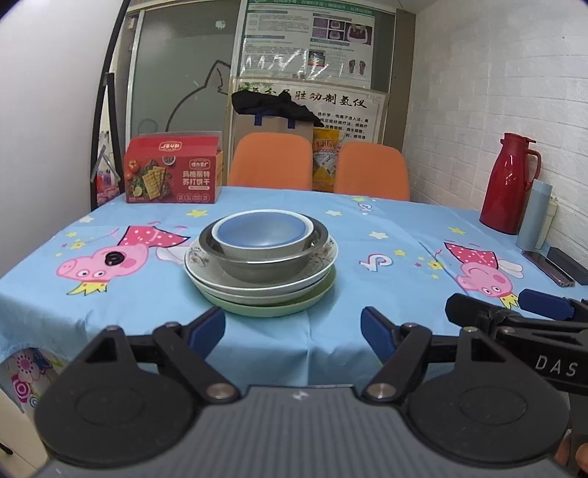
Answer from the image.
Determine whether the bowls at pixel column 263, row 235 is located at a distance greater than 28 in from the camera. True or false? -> False.
